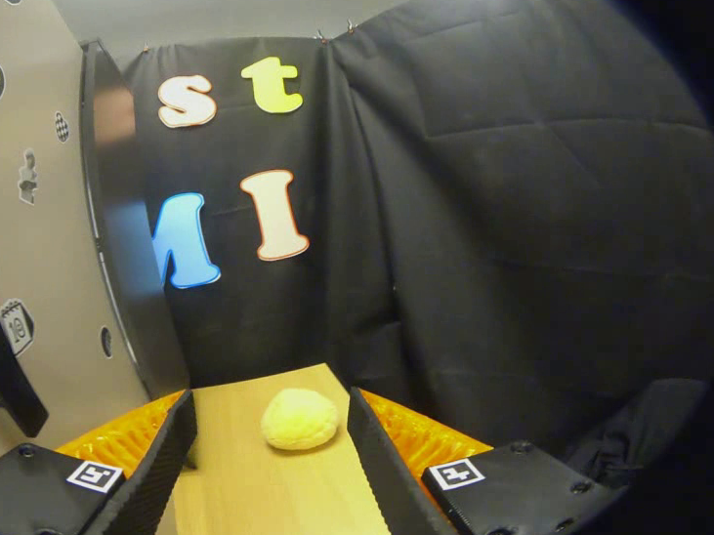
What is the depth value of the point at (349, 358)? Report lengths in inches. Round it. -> 41 in
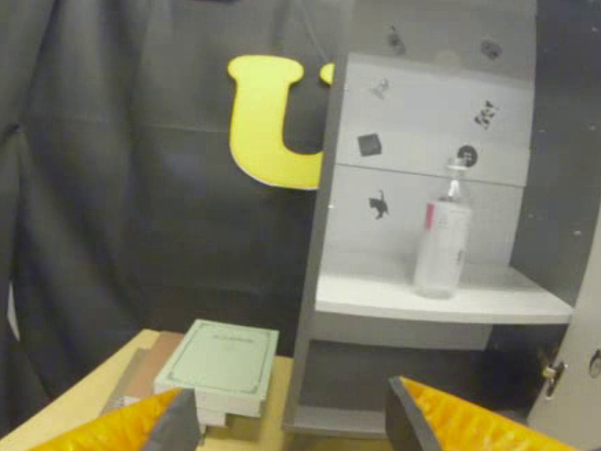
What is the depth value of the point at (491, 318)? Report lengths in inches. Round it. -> 20 in
